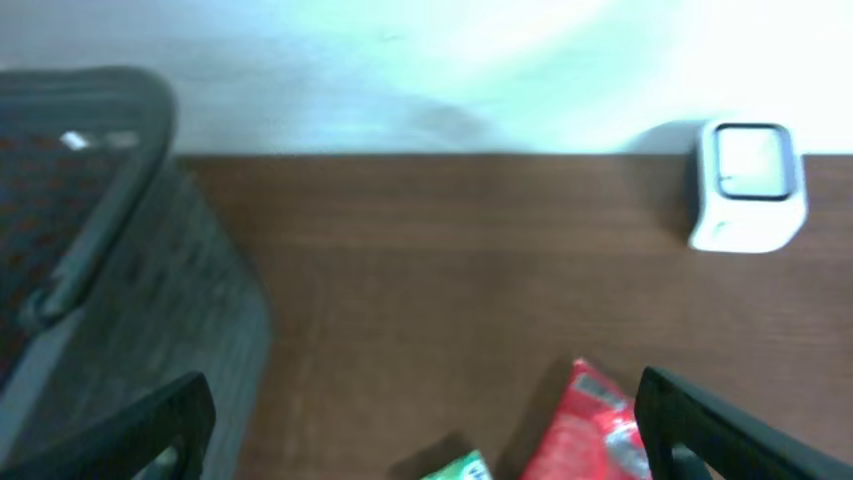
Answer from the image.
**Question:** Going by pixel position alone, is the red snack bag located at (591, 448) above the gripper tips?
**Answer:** No

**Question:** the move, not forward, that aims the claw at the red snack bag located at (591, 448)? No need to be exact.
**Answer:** 14 cm right, 24 cm down

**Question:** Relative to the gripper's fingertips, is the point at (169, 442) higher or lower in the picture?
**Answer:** Lower

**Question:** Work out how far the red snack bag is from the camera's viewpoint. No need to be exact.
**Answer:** Approximately 36 cm

